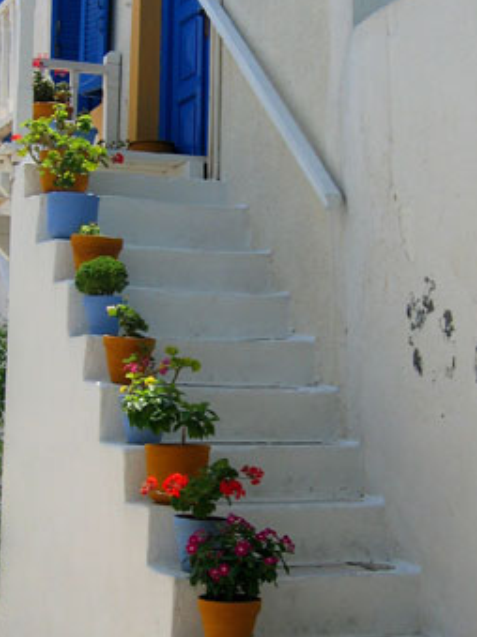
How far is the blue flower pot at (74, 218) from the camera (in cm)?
555.1
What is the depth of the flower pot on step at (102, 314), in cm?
502.0
